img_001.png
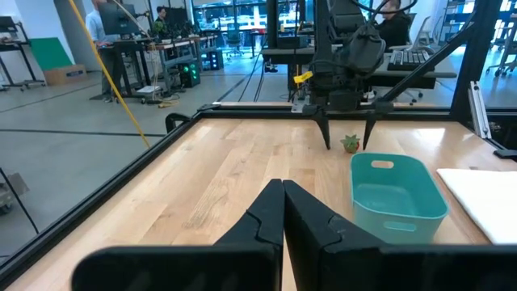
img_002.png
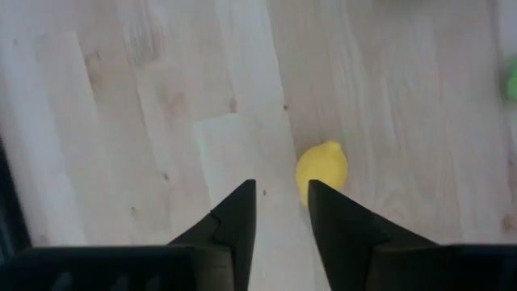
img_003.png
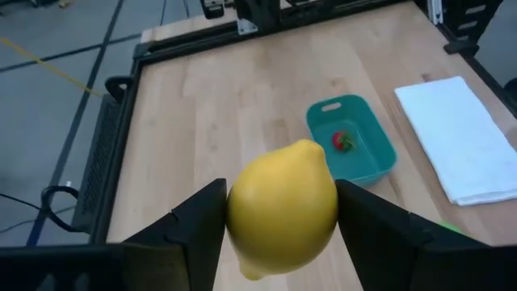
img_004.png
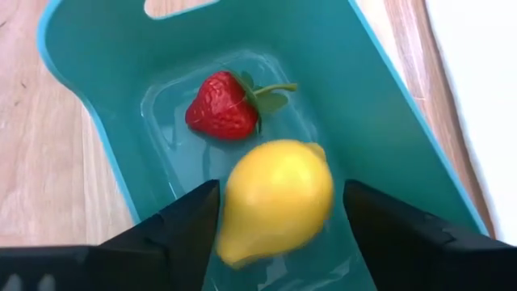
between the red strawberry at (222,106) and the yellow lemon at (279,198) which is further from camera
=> red strawberry
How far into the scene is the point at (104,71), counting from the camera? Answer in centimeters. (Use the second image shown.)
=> 25.6
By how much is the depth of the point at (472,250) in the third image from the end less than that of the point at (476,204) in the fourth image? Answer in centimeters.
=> 11.3
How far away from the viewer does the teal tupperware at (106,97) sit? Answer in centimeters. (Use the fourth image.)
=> 10.3
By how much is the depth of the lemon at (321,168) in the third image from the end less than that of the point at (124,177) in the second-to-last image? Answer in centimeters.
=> 30.8
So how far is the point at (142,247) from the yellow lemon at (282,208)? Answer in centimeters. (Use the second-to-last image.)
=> 4.8
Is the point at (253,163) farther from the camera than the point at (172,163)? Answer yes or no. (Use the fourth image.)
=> No.
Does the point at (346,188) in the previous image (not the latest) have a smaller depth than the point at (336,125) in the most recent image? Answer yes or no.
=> Yes.
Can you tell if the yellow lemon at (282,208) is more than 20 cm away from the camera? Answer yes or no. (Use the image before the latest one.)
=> No.
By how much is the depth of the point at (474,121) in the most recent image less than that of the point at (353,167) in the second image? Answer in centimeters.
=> 9.6
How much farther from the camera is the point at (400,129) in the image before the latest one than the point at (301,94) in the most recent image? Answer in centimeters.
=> 32.0
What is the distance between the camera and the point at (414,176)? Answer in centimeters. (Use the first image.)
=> 39.6
